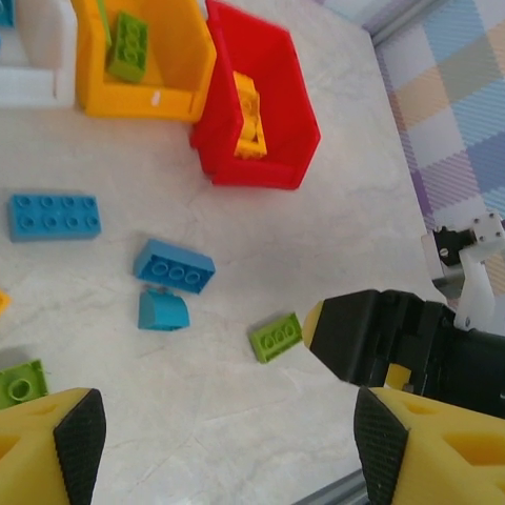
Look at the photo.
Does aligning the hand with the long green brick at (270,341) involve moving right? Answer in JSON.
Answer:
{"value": true}
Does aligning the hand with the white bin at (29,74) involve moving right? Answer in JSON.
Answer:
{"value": false}
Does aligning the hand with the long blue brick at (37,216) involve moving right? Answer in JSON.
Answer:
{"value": false}
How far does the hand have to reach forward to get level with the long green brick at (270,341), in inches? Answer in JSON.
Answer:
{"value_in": 10.5}
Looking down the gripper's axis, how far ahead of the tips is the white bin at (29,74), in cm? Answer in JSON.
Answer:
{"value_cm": 26.7}
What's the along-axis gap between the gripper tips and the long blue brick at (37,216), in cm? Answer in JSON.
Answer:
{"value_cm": 21.6}
